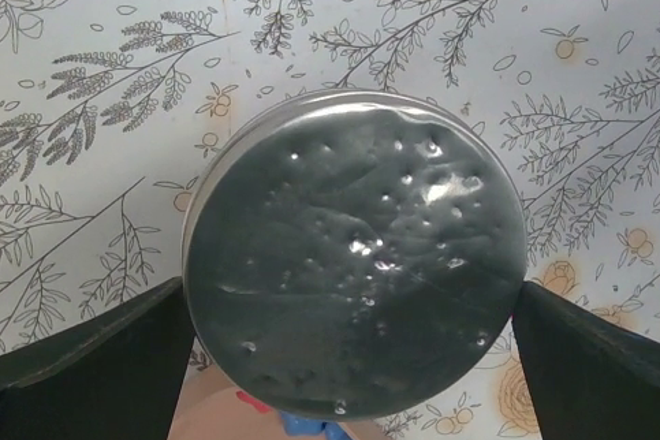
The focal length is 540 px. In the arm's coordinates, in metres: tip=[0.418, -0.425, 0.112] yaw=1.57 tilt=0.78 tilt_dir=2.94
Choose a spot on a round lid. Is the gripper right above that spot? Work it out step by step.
Round lid: pixel (355, 243)
Spot straight below the gripper: (353, 292)
Gap right in the picture ~ -0.003 m
Gap up in the picture ~ 0.016 m
Picture right, in the arm's axes = (cos(yaw), sin(yaw)) = (cos(1.57), sin(1.57)) = (0.001, 1.000)
Picture up, in the arm's axes = (-sin(yaw), cos(yaw)) = (-1.000, 0.001)
Move = gap right * picture right + gap up * picture up = -0.003 * (0.001, 1.000) + 0.016 * (-1.000, 0.001) = (-0.016, -0.003) m
New position = tip + move = (0.418, -0.425) + (-0.016, -0.003) = (0.402, -0.428) m
Length of the move = sqrt((-0.016)**2 + (-0.003)**2) = 0.016 m
Lined up (within 0.02 m)? 0.016 < 0.02, so yes
